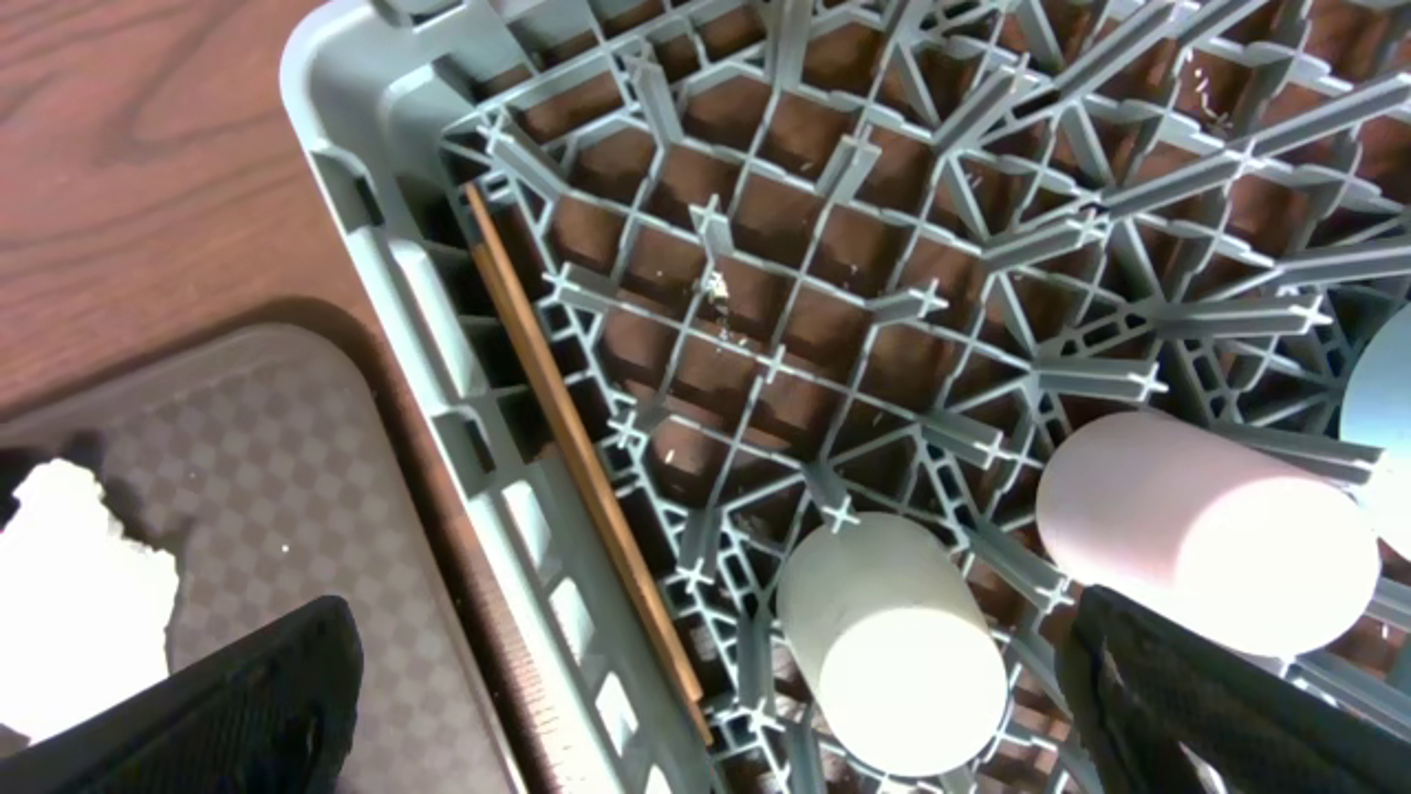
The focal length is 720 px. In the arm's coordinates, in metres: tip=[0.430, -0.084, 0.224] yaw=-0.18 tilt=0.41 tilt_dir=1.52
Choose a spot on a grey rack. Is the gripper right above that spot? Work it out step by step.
Grey rack: at (1138, 301)
Spot straight below the gripper: (729, 463)
Error right in the picture ≈ 0.172 m
Error up in the picture ≈ 0.071 m
Picture right, in the arm's axes = (cos(yaw), sin(yaw)) = (cos(-0.18), sin(-0.18)) = (0.984, -0.179)
Picture up, in the arm's axes = (-sin(yaw), cos(yaw)) = (0.179, 0.984)
Move = error right × picture right + error up × picture up = 0.172 × (0.984, -0.179) + 0.071 × (0.179, 0.984) = (0.182, 0.039) m
New position = tip + move = (0.430, -0.084) + (0.182, 0.039) = (0.612, -0.045) m
Length of the move = √(0.182² + 0.039²) = 0.186 m
Lined up (within 0.02 m)? 0.186 ≥ 0.02, so no
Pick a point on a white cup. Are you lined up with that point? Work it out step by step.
White cup: at (898, 660)
Spot straight below the gripper: (729, 463)
Error right in the picture ≈ 0.054 m
Error up in the picture ≈ -0.050 m
Picture right, in the arm's axes = (cos(yaw), sin(yaw)) = (cos(-0.18), sin(-0.18)) = (0.984, -0.179)
Picture up, in the arm's axes = (-sin(yaw), cos(yaw)) = (0.179, 0.984)
Move = error right × picture right + error up × picture up = 0.054 × (0.984, -0.179) + (-0.050) × (0.179, 0.984) = (0.044, -0.059) m
New position = tip + move = (0.430, -0.084) + (0.044, -0.059) = (0.474, -0.143) m
Length of the move = √(0.044² + (-0.059)²) = 0.074 m
Lined up (within 0.02 m)? 0.074 ≥ 0.02, so no
